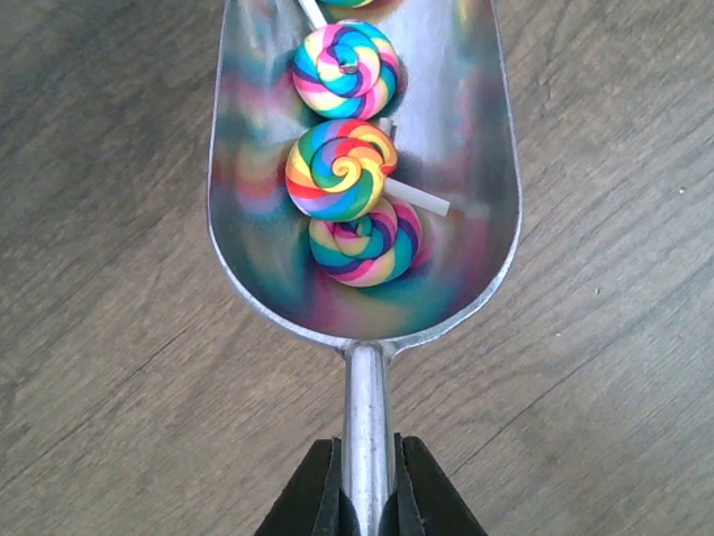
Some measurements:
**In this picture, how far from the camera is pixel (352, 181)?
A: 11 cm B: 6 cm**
A

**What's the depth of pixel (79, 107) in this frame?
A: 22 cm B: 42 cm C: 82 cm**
A

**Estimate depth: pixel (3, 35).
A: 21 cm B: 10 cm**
A

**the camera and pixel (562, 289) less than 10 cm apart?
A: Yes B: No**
B

